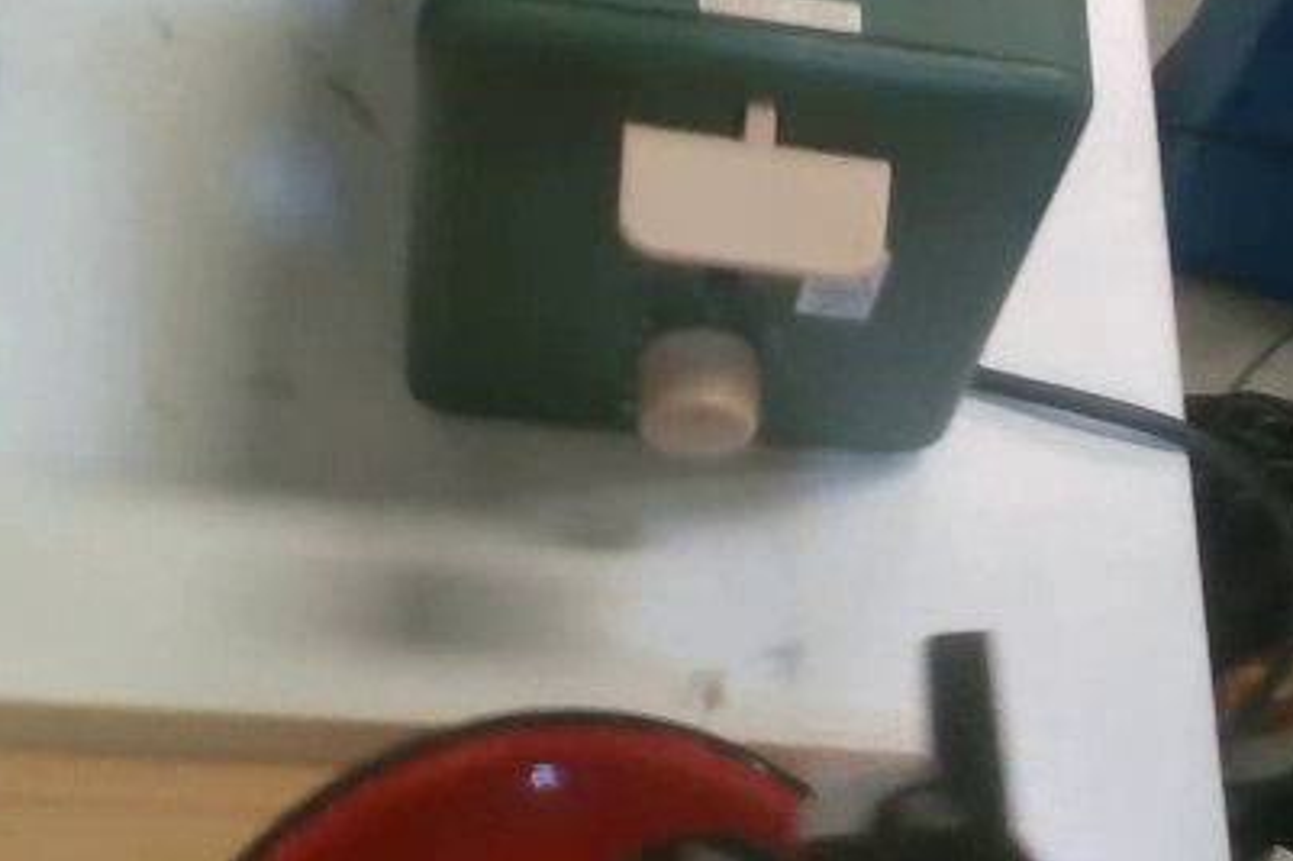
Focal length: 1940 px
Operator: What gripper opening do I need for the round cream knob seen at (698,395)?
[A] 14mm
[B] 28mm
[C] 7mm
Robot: [B]
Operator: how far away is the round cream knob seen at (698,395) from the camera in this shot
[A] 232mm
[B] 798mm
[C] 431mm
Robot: [C]
